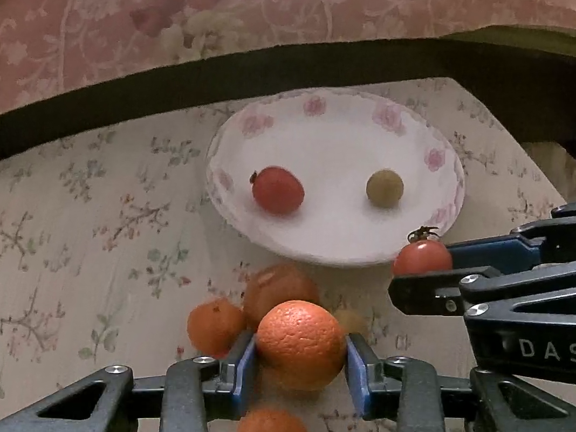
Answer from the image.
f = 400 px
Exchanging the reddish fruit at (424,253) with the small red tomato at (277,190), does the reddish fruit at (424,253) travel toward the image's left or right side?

left

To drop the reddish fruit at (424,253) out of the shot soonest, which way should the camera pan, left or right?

left

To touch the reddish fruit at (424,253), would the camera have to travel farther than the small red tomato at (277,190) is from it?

no

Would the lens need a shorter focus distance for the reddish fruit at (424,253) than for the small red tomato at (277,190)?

yes

